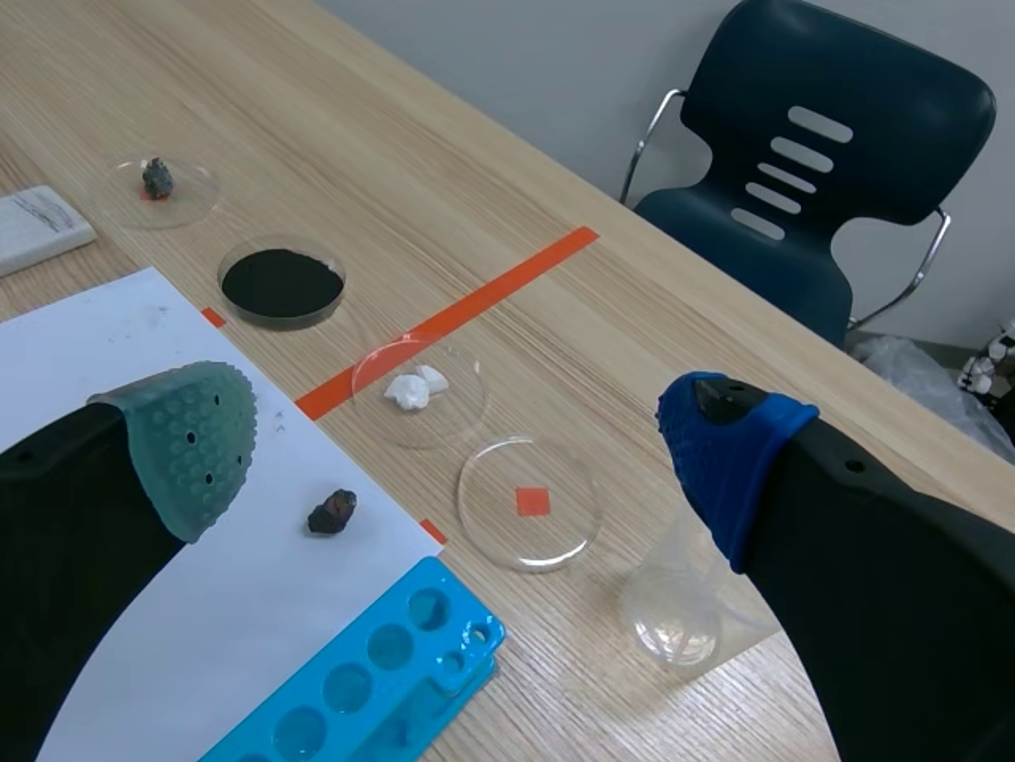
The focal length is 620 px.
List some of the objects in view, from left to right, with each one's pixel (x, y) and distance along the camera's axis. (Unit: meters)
- petri dish: [122, 199]; 0.480 m
- gray rock: [157, 180]; 0.482 m
- white paper sheet: [238, 610]; 0.316 m
- black powder: [267, 283]; 0.452 m
- petri dish: [270, 281]; 0.454 m
- blue test tube rack: [390, 681]; 0.245 m
- white cotton ball: [411, 392]; 0.409 m
- white cotton ball: [436, 383]; 0.423 m
- petri dish: [452, 415]; 0.421 m
- petri dish: [530, 504]; 0.391 m
- clear plastic beaker: [684, 605]; 0.296 m
- dark blue chair: [812, 119]; 1.023 m
- clear plastic bag: [901, 362]; 1.519 m

